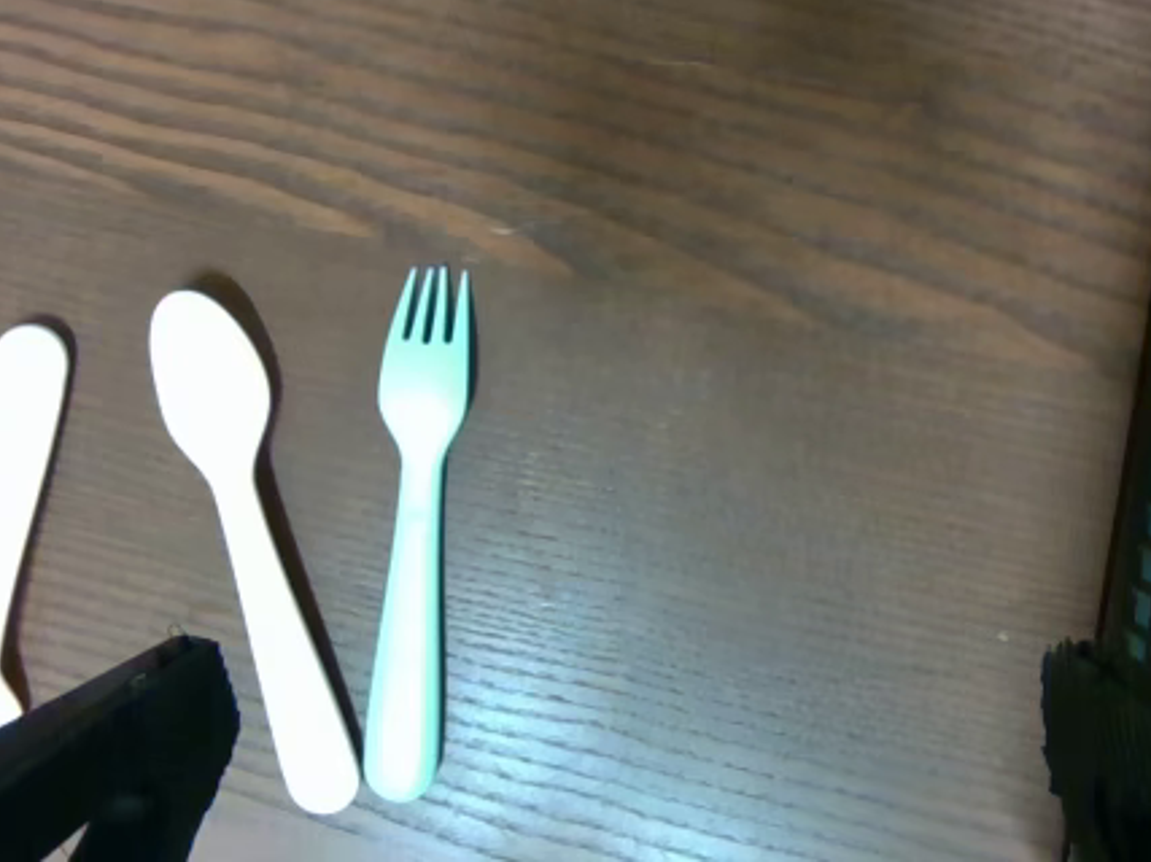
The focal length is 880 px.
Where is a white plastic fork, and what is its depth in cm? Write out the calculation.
Position in the image: (424, 365)
Endpoints: (399, 801), (430, 271)
Apparent span = sqrt((430 - 399)**2 + (801 - 271)**2) = 531 px
True span ~ 15.9 cm
Depth = focal length * true span / apparent span = 880 * 15.9 / 531 = 26.4 cm
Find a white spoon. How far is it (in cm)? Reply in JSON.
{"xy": [208, 373], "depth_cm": 25.9}
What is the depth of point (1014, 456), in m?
0.263
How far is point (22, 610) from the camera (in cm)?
26.8
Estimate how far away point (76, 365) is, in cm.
26.8
